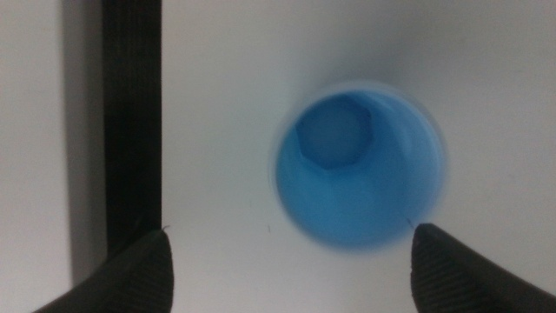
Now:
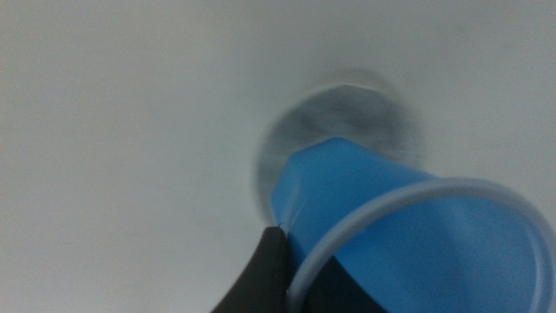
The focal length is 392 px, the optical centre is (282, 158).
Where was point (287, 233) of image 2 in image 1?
on the gripper
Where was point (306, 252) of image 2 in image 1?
on the gripper
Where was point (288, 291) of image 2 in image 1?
on the gripper
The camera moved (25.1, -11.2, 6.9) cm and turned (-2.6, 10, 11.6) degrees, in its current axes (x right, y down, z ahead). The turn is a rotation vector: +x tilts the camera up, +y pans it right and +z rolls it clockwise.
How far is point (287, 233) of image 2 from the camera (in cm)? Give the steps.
Same point in image 1: it moves with the camera, so can't triangulate
Depth ≈ 11.2 cm
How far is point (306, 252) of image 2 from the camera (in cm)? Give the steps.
Same point in image 1: it moves with the camera, so can't triangulate
Depth ≈ 9.7 cm
